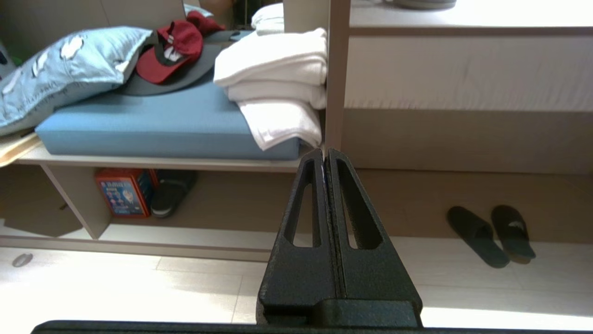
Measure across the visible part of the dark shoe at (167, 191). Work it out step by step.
Real span ≈ 11.7 cm
Opposite edges: (154, 189), (186, 196)
Apparent span = √((186 − 154)² + (196 − 189)²) = 33 px
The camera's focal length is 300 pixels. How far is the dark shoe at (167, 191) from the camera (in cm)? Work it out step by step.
Depth = focal length × real span / apparent span = 300 × 11.7 / 33 = 106.4 cm
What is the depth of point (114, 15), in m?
1.034
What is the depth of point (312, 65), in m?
0.772
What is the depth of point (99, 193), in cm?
104.8
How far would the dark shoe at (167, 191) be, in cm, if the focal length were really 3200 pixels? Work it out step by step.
Depth = focal length × real span / apparent span = 3200 × 11.7 / 33 = 1134.5 cm
